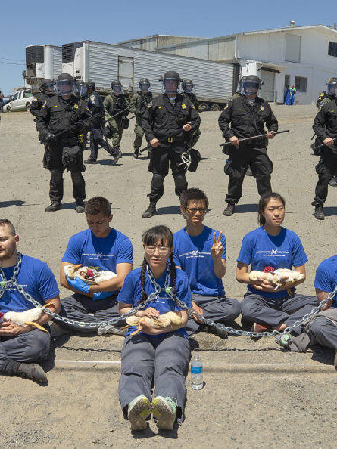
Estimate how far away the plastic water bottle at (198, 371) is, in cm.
377.1
